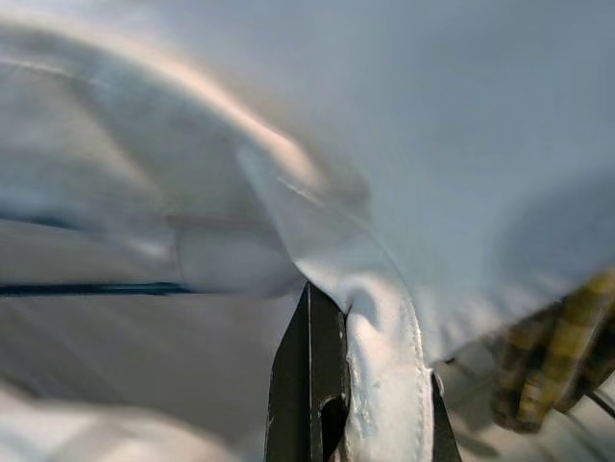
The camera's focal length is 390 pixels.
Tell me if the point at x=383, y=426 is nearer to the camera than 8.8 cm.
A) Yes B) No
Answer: A
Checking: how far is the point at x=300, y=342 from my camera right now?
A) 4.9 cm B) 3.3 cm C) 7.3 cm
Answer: C
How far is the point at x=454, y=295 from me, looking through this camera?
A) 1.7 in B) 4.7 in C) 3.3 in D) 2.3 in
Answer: C
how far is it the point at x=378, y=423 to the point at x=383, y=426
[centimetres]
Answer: 0.1 cm
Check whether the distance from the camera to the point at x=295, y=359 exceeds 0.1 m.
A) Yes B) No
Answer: B
